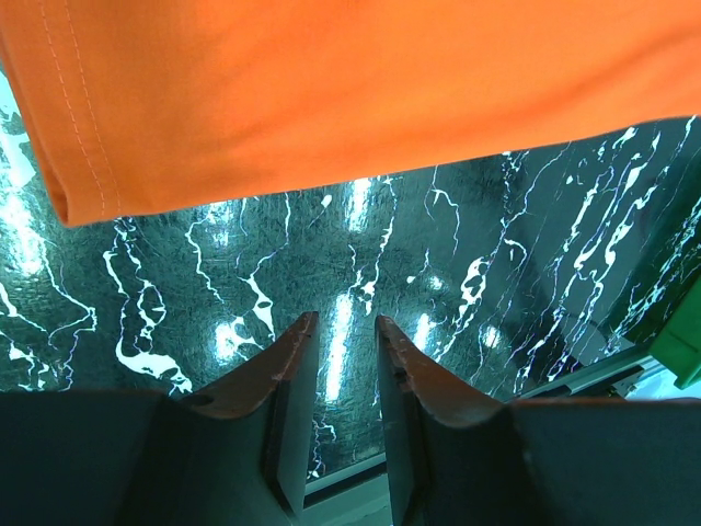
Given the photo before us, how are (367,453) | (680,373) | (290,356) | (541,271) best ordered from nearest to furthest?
(290,356), (541,271), (367,453), (680,373)

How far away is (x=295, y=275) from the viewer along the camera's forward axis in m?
0.229

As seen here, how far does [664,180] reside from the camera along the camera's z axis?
1.187ft

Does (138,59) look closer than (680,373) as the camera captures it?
Yes

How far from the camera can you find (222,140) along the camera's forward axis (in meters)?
0.164

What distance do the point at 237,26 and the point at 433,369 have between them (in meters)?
0.132

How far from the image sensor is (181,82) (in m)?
0.147

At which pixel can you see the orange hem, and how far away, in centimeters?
(362, 88), 18.1 centimeters

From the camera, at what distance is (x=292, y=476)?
0.297 feet

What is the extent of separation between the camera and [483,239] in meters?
0.289

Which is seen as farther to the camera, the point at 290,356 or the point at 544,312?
the point at 544,312

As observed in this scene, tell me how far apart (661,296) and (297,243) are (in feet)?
1.650

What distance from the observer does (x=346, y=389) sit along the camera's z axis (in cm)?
30.9

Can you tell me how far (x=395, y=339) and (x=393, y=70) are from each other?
0.414 feet

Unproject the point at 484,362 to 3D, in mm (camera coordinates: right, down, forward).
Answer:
(121, 87, 389)

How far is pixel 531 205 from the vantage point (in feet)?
0.962

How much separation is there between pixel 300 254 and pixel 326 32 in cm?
10.5

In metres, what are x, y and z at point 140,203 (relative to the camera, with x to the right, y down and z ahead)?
(-0.079, -0.024, 0.158)
